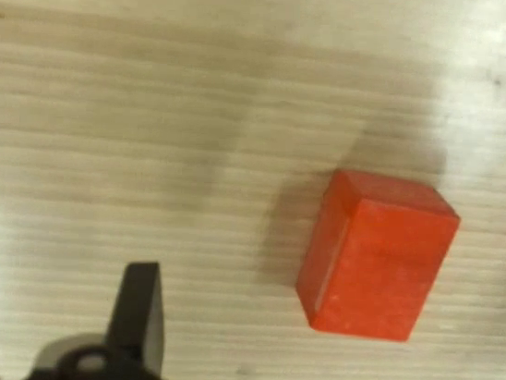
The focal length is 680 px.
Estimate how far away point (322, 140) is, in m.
0.184
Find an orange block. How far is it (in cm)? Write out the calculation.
Pixel: (385, 264)
Edge pixels: (351, 336), (400, 179)
Size in the image = √((400 - 351)² + (336 - 179)²) = 164 px
Real size ≈ 4.5 cm
Distance from the camera = focal length · real size / size in the image = 680 · 4.5 / 164 = 18.7 cm
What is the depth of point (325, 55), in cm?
17.3
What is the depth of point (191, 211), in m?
0.190
